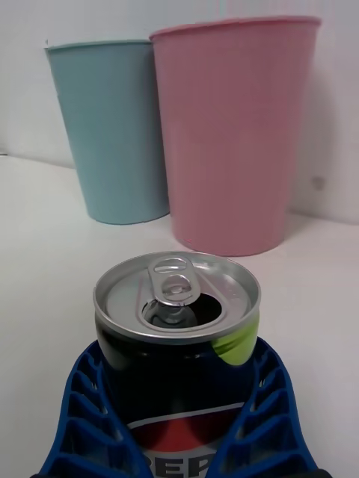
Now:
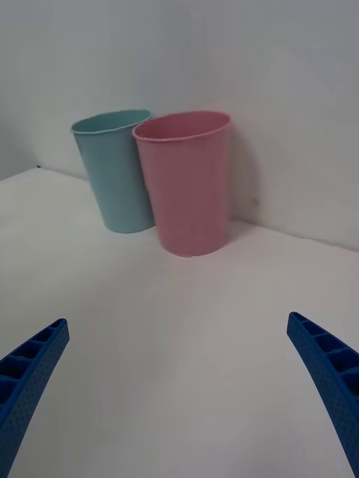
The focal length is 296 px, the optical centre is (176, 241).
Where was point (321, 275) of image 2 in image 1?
out of view
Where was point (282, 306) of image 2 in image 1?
out of view
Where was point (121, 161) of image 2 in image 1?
[124, 102]
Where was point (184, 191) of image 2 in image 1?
[237, 136]
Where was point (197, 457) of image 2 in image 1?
out of view
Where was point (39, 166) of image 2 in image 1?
[5, 154]
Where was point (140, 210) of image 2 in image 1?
[145, 189]
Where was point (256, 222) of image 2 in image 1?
[318, 215]
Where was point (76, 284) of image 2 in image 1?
[34, 296]
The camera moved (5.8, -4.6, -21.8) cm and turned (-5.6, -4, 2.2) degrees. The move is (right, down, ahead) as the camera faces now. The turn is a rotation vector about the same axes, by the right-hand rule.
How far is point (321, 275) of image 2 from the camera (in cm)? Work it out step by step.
In image 1: out of view, so can't triangulate
Estimated depth ≈ 46.8 cm
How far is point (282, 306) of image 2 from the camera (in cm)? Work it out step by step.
In image 1: out of view, so can't triangulate
Estimated depth ≈ 42.9 cm
